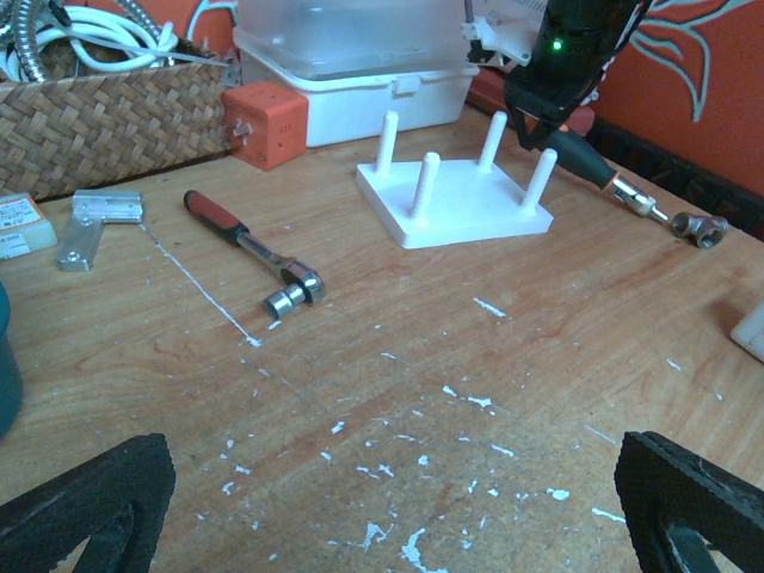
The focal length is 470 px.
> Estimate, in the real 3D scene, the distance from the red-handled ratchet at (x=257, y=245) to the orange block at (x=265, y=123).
139 millimetres
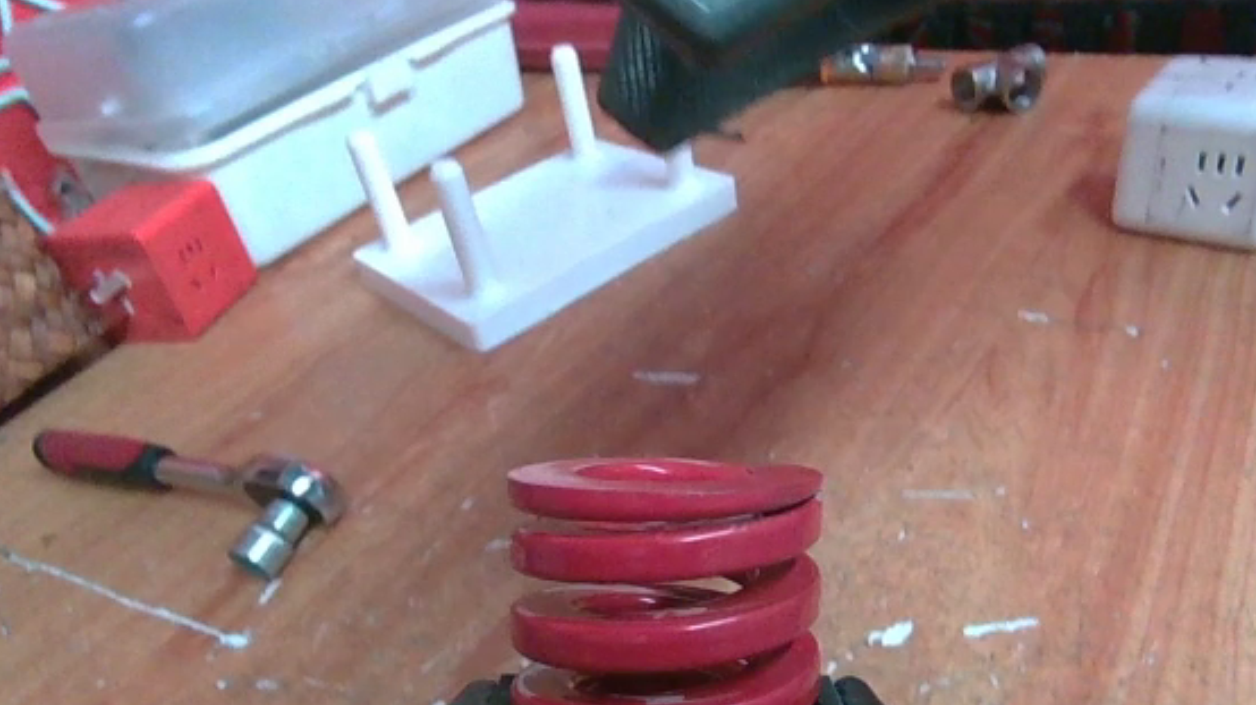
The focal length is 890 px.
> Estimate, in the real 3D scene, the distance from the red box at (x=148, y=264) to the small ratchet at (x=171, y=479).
136 millimetres
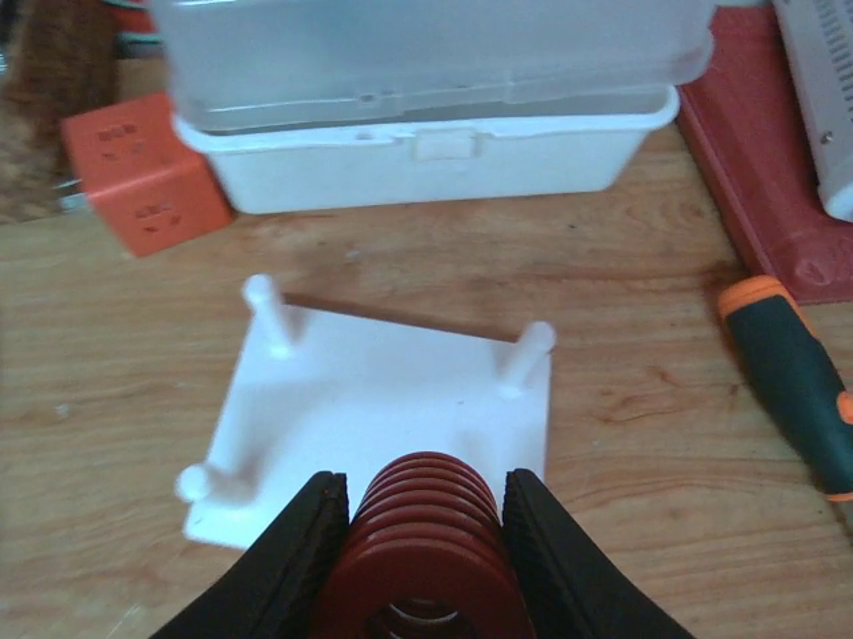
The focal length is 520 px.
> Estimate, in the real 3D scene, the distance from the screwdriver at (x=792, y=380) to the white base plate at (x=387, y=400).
207 millimetres
